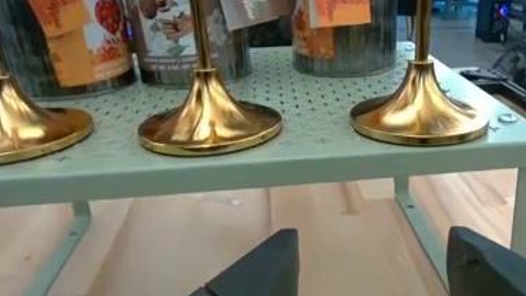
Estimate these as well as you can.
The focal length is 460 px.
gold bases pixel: (211, 123)
